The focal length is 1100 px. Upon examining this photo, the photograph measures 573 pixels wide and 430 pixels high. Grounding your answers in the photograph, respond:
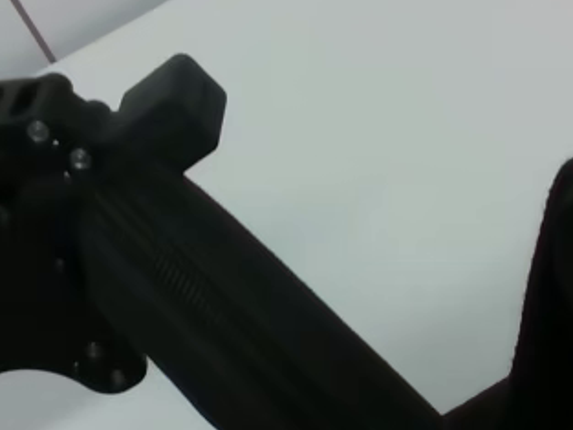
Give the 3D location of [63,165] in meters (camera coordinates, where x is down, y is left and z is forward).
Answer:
(-0.010, 0.044, 0.217)

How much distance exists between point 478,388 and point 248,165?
18.8 cm

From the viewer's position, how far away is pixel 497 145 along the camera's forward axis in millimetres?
497

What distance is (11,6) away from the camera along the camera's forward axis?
661 millimetres

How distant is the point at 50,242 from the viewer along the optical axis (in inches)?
8.88

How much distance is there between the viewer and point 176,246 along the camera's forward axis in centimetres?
20.8

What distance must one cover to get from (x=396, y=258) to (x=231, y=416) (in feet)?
0.900

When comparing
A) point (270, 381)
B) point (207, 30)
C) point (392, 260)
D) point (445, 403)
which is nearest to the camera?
point (270, 381)

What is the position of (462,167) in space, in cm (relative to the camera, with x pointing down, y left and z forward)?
(-2.1, -7.8, 49.5)

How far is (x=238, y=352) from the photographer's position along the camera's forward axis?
0.656ft

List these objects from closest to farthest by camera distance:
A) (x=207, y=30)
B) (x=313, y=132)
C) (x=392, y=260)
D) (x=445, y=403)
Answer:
1. (x=445, y=403)
2. (x=392, y=260)
3. (x=313, y=132)
4. (x=207, y=30)

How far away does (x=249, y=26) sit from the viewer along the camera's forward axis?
632 mm

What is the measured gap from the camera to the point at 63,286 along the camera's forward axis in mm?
233

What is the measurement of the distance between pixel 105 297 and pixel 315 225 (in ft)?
0.949

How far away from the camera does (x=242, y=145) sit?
22.03 inches

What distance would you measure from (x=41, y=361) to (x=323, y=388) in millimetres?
81

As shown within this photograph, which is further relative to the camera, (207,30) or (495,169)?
(207,30)

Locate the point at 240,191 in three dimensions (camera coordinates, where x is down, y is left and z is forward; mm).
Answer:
(-12, 22, 536)

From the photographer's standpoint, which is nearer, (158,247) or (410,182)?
(158,247)

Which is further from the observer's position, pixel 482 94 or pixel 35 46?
pixel 35 46

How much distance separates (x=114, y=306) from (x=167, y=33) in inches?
18.18

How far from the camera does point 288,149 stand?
54.6cm

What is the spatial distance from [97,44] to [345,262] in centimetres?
27.2
